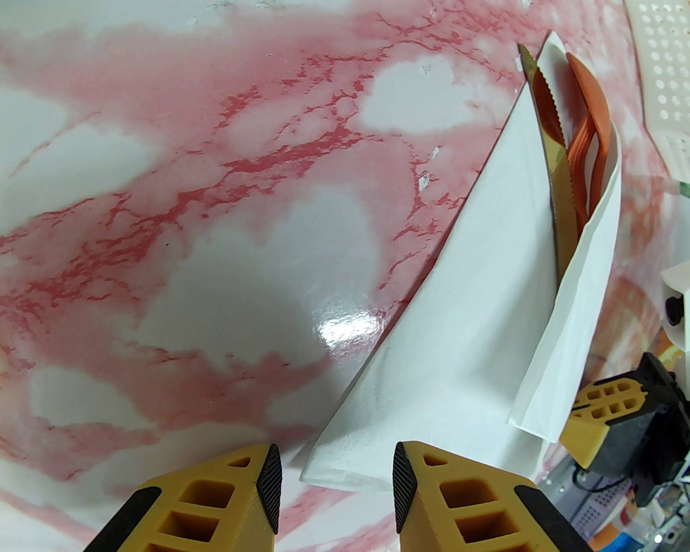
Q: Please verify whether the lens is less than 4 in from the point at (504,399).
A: No.
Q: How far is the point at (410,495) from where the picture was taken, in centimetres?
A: 7.2 cm.
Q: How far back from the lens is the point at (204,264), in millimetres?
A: 73 mm.
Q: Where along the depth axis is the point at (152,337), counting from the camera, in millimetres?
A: 70 mm.
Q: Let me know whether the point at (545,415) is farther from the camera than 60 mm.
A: Yes.
